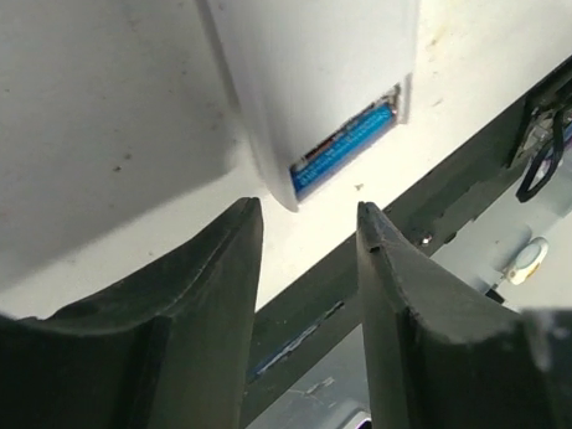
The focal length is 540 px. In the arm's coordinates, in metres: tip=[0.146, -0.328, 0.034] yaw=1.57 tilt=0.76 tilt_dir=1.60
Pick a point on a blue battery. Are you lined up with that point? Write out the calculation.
Blue battery: at (302, 177)
Going straight down, the gripper lands at: (284, 186)
Offset right in the picture ≈ 0.007 m
Offset up in the picture ≈ -0.003 m
Picture right, in the arm's axes = (cos(yaw), sin(yaw)) = (cos(1.57), sin(1.57)) = (0.001, 1.000)
Picture up, in the arm's axes = (-sin(yaw), cos(yaw)) = (-1.000, 0.001)
Move = offset right × picture right + offset up × picture up = 0.007 × (0.001, 1.000) + (-0.003) × (-1.000, 0.001) = (0.003, 0.007) m
Target = tip + move = (0.146, -0.328) + (0.003, 0.007) = (0.149, -0.321) m
Length of the move = √(0.003² + 0.007²) = 0.008 m
Lined up (within 0.02 m)? 0.008 < 0.02, so yes
